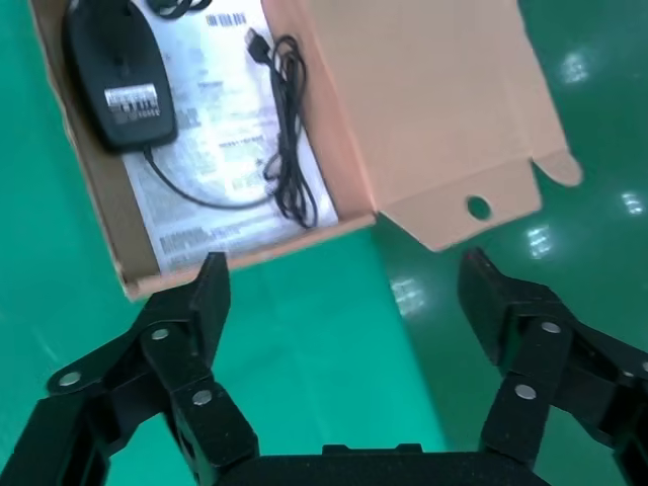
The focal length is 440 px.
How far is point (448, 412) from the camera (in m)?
0.392
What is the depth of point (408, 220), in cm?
33.7
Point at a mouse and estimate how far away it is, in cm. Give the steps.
Pixel: (112, 55)
Edge pixels: (73, 84), (162, 60)
Size in pixels = √((162 − 73)² + (84 − 60)²) = 92 px
Real size ≈ 5.9 cm
Depth = focal length × real size / size in pixels = 440 × 5.9 / 92 = 28.2 cm
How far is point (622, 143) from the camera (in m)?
0.555
